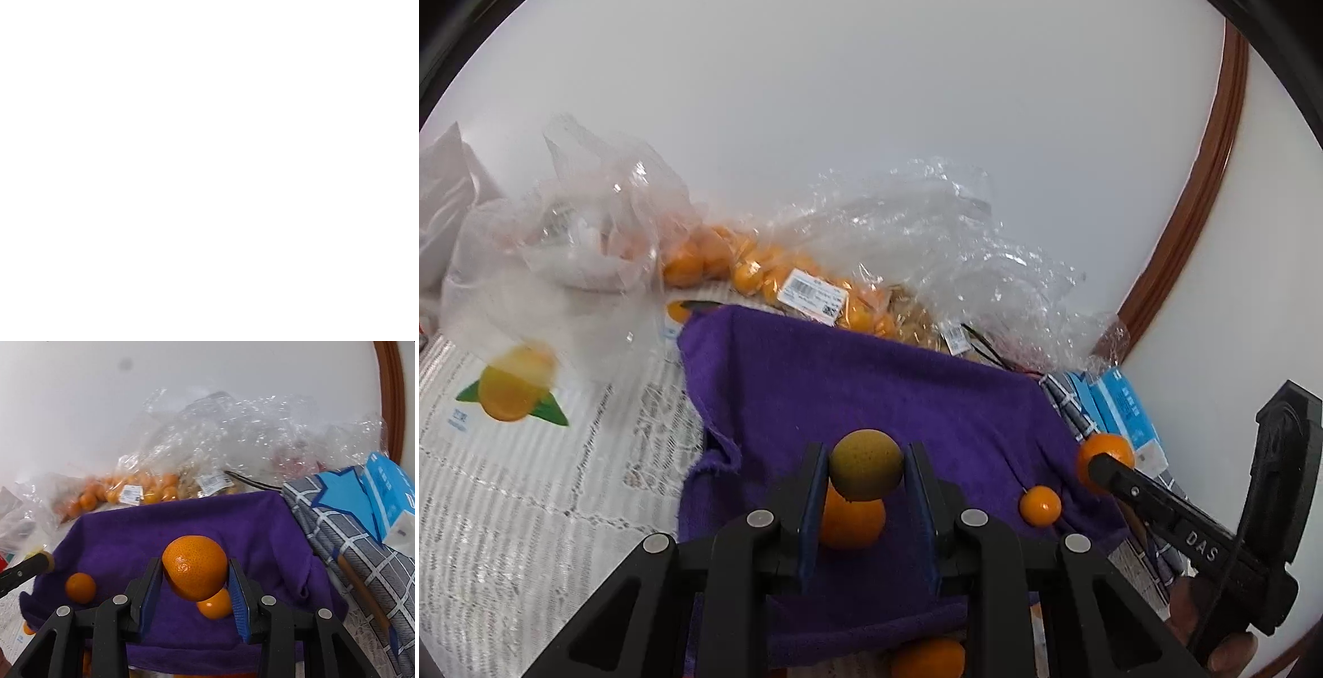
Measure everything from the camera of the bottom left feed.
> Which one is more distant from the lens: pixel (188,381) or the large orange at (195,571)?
Pixel (188,381)
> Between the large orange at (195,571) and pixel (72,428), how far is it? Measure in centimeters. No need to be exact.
Roughly 50 cm
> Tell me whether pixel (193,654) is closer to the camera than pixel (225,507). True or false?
True
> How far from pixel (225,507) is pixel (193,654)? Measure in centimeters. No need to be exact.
Roughly 20 cm
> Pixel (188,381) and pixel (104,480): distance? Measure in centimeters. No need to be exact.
Roughly 29 cm
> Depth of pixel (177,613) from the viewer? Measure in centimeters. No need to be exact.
Roughly 17 cm
